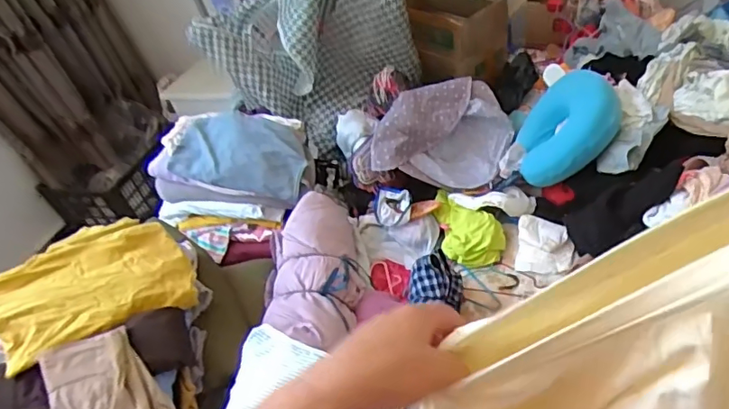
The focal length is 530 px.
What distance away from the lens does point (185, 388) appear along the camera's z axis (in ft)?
2.82

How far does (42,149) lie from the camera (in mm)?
2182

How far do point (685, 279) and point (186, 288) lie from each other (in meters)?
0.84

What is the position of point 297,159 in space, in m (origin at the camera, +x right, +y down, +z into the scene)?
(-0.141, -0.098, 1.284)

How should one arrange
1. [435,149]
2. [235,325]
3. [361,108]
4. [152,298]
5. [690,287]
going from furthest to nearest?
[361,108]
[435,149]
[235,325]
[152,298]
[690,287]

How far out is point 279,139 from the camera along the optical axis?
1.30m

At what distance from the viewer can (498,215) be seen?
1.24 m

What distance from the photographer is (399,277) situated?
115.5 centimetres

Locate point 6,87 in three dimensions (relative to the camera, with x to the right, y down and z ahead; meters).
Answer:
(-1.119, -0.362, 1.998)

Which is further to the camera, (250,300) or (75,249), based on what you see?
(250,300)

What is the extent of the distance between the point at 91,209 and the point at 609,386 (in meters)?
2.09

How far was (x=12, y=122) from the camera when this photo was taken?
2.04m

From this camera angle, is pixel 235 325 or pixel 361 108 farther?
pixel 361 108

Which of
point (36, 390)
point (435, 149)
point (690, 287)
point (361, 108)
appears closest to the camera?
point (690, 287)

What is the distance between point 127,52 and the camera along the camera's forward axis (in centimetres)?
235.3

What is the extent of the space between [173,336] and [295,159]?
1.782 feet

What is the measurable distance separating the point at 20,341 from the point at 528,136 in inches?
41.74

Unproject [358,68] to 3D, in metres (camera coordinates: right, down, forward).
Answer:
(-0.002, -0.349, 1.453)

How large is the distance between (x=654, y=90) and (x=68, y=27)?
1920 mm

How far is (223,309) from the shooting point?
3.557 feet

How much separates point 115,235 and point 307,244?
320 mm

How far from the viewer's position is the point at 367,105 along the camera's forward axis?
1437mm
